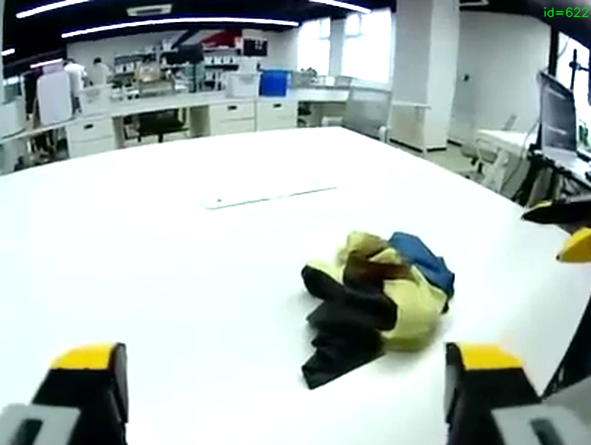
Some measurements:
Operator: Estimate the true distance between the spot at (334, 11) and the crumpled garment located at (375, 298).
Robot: 734.6 centimeters
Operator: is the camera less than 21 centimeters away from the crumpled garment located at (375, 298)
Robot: no
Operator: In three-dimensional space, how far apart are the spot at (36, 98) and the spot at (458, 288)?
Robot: 269.7 centimeters
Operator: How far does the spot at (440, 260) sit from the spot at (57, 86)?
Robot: 253.7 centimeters
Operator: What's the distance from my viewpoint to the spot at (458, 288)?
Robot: 39.5 centimeters
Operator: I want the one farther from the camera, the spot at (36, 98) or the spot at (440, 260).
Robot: the spot at (36, 98)
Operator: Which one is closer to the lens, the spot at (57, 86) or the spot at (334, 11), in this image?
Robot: the spot at (57, 86)
